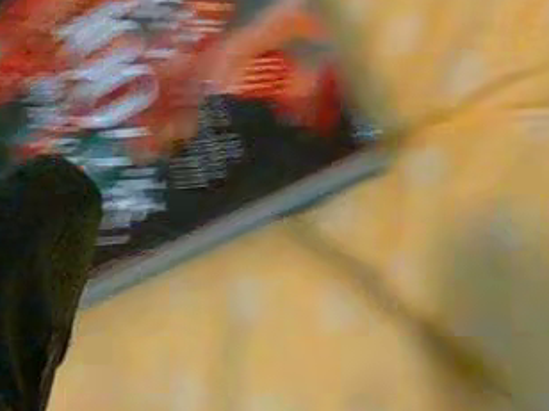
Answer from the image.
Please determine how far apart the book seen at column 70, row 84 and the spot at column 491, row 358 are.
5.6 inches
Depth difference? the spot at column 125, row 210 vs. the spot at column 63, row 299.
4.4 inches
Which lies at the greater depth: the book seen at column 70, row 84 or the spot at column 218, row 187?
The book seen at column 70, row 84
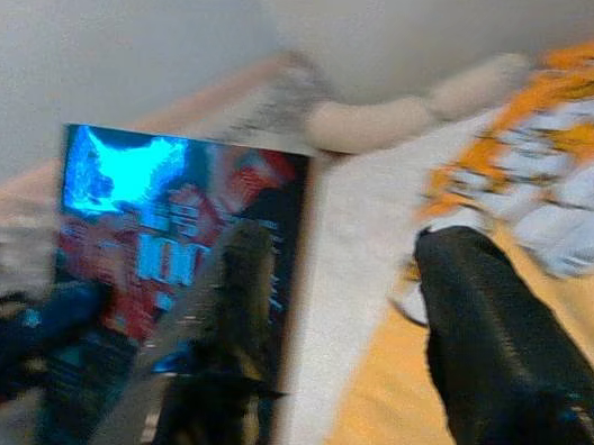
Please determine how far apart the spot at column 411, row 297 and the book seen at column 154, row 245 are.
14.9 inches
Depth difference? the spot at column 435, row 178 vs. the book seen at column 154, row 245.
22.6 inches
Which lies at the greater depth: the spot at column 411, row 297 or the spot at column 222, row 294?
The spot at column 411, row 297
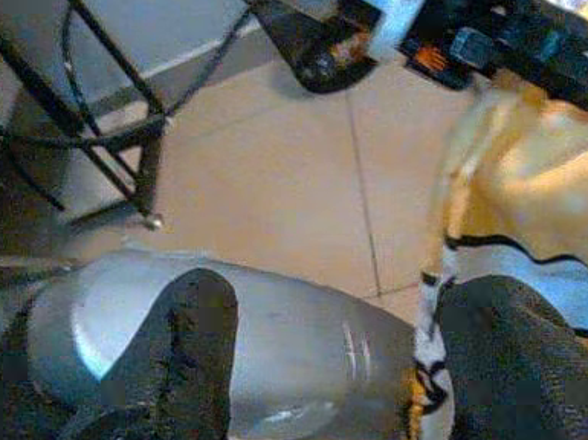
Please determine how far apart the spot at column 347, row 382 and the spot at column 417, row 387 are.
1.9 inches
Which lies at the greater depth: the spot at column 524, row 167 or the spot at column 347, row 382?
The spot at column 347, row 382
